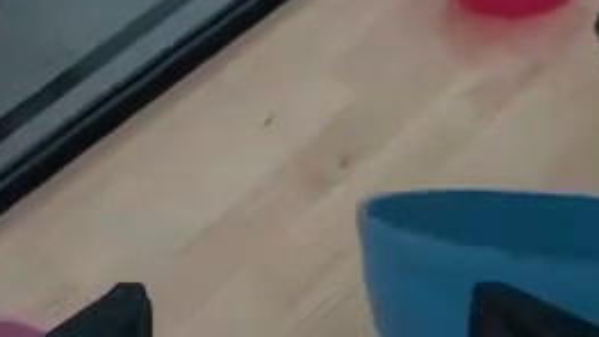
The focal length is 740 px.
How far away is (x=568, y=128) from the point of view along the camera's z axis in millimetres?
497

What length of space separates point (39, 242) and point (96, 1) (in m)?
1.653

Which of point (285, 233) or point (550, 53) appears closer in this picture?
point (285, 233)

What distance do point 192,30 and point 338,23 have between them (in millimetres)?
117

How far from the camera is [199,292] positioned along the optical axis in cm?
44.9

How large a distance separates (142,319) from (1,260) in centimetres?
43.4

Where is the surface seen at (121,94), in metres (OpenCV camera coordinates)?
(-0.136, -0.056, 0.555)

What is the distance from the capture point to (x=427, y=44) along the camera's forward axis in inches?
22.38

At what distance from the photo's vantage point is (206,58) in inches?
23.28

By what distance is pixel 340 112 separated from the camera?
1.749 ft

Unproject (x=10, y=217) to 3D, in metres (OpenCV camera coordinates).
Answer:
(-0.206, 0.035, 0.511)

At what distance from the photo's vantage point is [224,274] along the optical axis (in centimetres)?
45.6

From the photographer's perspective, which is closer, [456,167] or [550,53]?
[456,167]

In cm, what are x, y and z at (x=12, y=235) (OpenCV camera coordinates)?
(-20.0, 4.7, 49.9)

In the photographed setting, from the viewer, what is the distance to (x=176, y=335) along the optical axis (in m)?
0.432

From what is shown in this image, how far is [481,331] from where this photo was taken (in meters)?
0.104

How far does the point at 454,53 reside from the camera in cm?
55.9

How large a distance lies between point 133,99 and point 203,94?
0.054 m

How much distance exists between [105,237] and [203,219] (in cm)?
6.7

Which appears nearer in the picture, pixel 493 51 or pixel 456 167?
pixel 456 167

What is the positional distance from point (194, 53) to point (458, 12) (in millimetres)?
209
